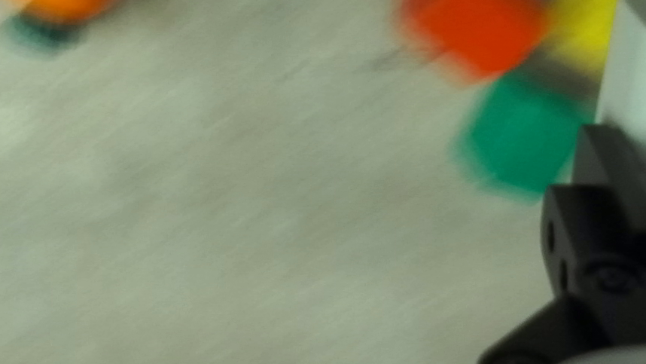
Input: Could you estimate how far pixel x=403, y=235 is from the camera? Reply in plain English.
Output: From the viewpoint of this photo, pixel x=403, y=235 is 35.5 centimetres away.
Input: What depth does the camera see pixel x=629, y=249 at? Reply in plain English.
Output: Pixel x=629, y=249 appears at a camera distance of 11.9 centimetres.
Input: What's the depth of pixel x=100, y=218 in this frame? Reply in plain English.
Output: The distance from the camera to pixel x=100, y=218 comes out to 32.4 centimetres.
Input: Give an estimate of the distance between pixel x=629, y=249 and pixel x=377, y=134. Reply in plain English.
Output: The estimated distance from pixel x=377, y=134 to pixel x=629, y=249 is 21.1 centimetres.
Input: distance from pixel x=389, y=81 to pixel x=100, y=218? Reply in plain English.
Output: The estimated distance from pixel x=100, y=218 to pixel x=389, y=81 is 12.6 centimetres.
Input: Estimate how far from the lens pixel x=161, y=60 is. Reply in plain English.
Output: The z-distance from the camera to pixel x=161, y=60 is 29.5 centimetres.
Input: Given 70 centimetres, is pixel x=389, y=81 nearer the camera than that?
Output: yes
Input: Distance from pixel x=161, y=60 to pixel x=403, y=235? Reply in plain English.
Output: The distance separating pixel x=403, y=235 and pixel x=161, y=60 is roughly 13.0 centimetres.
